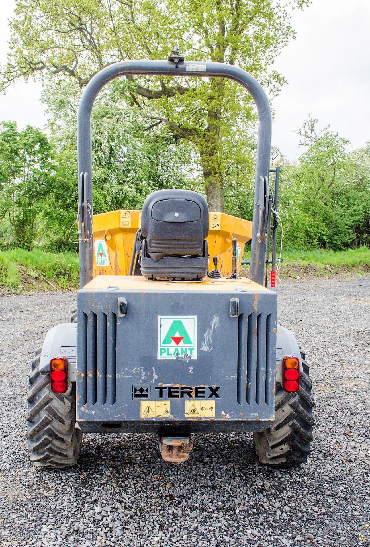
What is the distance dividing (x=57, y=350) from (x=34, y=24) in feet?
66.3

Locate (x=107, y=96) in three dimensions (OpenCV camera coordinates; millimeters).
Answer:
(-3032, -6892, 17422)

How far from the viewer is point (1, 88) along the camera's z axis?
1859cm

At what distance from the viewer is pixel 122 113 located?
17.0 metres

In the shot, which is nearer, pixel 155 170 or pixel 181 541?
pixel 181 541

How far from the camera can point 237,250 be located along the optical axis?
192 inches

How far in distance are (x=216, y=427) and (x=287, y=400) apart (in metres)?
0.56

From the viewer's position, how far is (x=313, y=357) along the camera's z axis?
6414 millimetres

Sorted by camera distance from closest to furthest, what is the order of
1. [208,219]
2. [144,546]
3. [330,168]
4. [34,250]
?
[144,546]
[208,219]
[34,250]
[330,168]

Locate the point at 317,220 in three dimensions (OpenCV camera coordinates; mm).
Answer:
(7359, -2942, 24875)

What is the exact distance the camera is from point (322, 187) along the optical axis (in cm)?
2609

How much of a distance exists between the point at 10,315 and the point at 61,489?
6.51 meters

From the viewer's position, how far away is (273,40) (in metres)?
17.0

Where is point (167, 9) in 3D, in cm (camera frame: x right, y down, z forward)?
(-69, -1014, 1719)

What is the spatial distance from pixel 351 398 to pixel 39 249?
12.0 metres

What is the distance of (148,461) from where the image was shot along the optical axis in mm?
3297

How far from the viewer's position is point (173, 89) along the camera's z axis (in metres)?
17.7

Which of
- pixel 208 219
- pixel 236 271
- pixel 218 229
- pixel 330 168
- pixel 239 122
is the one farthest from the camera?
pixel 330 168

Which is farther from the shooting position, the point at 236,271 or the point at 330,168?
the point at 330,168

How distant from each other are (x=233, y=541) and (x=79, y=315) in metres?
1.49

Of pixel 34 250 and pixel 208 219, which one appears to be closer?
pixel 208 219

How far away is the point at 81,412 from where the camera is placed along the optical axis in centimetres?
252

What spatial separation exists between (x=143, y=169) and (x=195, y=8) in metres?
6.22
